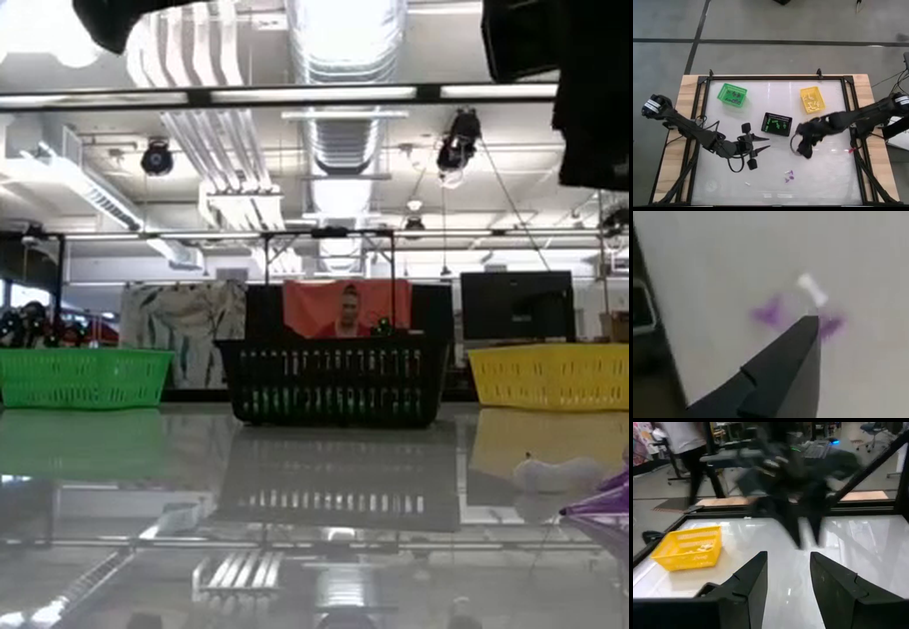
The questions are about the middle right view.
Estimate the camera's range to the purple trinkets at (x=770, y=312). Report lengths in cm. Around 29.8 cm
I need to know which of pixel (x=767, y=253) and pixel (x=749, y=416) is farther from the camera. Pixel (x=767, y=253)
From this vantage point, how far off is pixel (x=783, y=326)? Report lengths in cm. Around 29.2 cm
